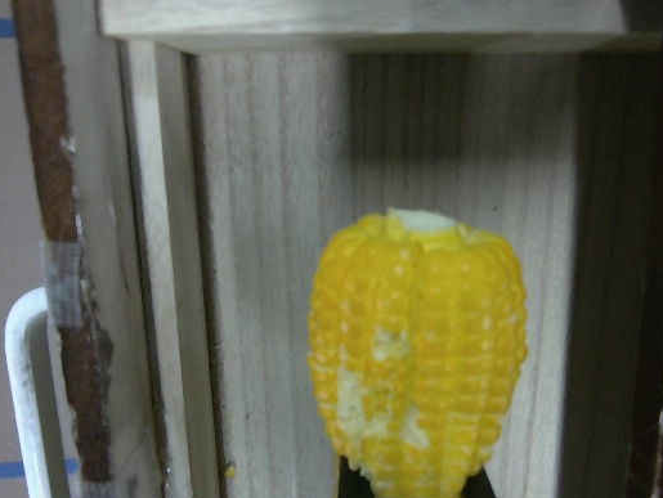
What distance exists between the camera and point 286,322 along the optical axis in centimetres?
21.7

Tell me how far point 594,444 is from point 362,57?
172 mm

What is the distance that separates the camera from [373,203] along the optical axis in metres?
0.209

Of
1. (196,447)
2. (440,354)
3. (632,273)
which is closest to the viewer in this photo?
(440,354)

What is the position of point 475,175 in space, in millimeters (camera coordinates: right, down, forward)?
(50, -26, 208)

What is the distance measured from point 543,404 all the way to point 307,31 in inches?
6.43

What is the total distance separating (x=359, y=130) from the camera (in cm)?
20.4

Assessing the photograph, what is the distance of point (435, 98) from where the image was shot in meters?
0.202

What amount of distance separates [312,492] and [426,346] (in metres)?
0.140

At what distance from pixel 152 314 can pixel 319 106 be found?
0.086m

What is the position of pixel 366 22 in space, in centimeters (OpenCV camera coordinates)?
(0.9, -5.5, 14.8)

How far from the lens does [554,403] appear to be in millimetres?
226

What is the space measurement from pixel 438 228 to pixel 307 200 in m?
0.088

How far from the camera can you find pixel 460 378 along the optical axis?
0.120 meters

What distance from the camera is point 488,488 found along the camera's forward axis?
0.407 feet

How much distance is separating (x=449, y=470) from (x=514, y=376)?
2.4 cm

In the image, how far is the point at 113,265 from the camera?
150 mm

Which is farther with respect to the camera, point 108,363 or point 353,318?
point 108,363

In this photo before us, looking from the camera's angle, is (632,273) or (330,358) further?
(632,273)

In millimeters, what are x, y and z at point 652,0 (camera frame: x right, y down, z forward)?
(79, -61, 145)

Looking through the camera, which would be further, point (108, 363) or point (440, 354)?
point (108, 363)

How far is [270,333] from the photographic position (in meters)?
0.218

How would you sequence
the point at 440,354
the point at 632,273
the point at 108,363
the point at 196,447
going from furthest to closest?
the point at 632,273, the point at 196,447, the point at 108,363, the point at 440,354
